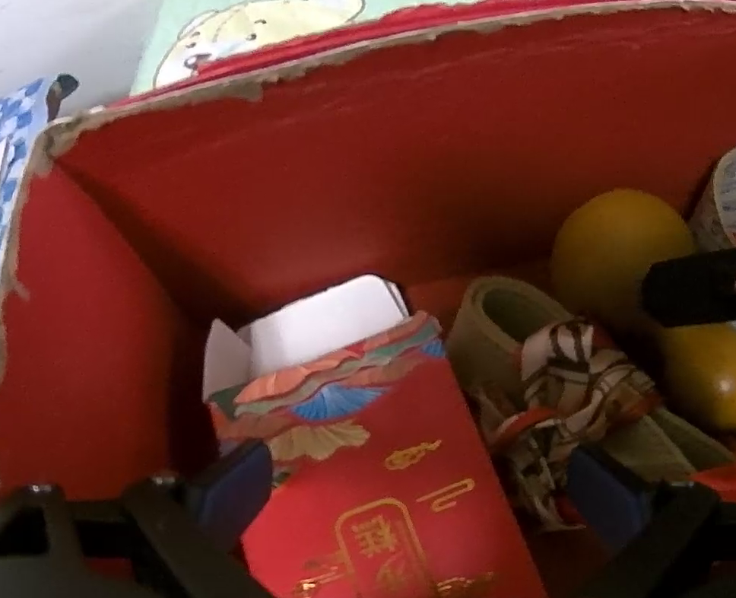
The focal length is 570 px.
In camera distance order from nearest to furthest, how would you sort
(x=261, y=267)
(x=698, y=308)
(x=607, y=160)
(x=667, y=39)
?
(x=698, y=308), (x=667, y=39), (x=607, y=160), (x=261, y=267)

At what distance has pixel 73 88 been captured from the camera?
466mm

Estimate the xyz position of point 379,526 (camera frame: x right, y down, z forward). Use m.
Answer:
(0.002, 0.065, 0.154)

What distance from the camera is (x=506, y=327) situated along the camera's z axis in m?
0.196

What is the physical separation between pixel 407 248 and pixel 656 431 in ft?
0.370

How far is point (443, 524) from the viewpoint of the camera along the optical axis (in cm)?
15.0

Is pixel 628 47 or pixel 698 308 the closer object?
pixel 698 308

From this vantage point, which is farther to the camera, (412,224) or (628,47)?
(412,224)

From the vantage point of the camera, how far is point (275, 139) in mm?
157

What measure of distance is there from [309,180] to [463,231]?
67 millimetres

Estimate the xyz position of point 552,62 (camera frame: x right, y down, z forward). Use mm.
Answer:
(51, -68, 146)

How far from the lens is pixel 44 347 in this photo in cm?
12.3

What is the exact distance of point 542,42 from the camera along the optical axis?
0.139m

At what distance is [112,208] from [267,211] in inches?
2.04

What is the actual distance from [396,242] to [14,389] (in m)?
0.144

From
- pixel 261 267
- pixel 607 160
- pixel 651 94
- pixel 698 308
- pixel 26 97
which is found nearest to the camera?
pixel 698 308

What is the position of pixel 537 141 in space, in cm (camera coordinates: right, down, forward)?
(5.4, -5.2, 17.4)

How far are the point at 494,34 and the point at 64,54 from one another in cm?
52.6

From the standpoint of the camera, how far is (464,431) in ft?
0.528

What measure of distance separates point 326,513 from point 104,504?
0.263 feet

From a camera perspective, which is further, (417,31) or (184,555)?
(417,31)

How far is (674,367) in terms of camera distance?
0.573 ft

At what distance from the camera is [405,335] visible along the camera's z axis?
0.179 metres
